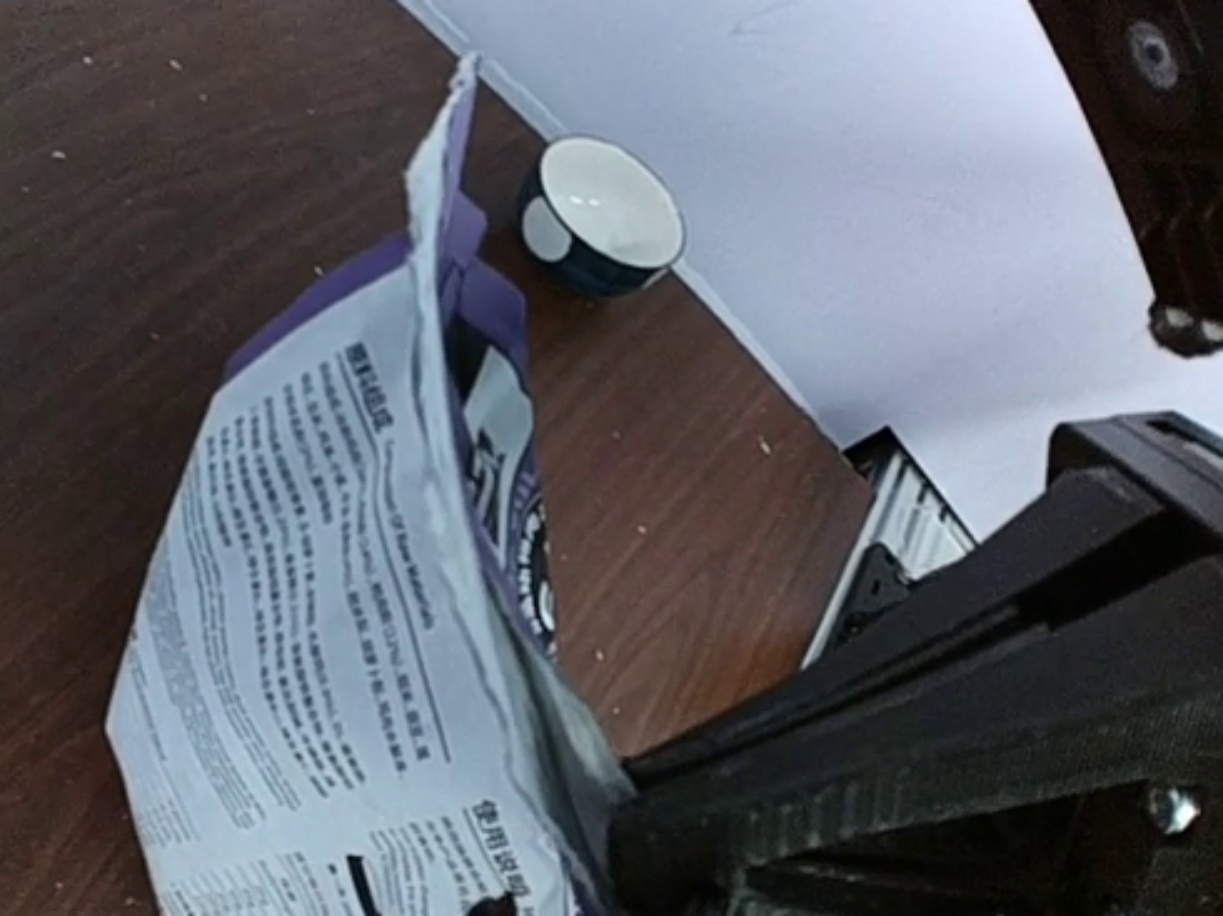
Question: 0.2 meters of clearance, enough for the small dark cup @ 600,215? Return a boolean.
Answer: true

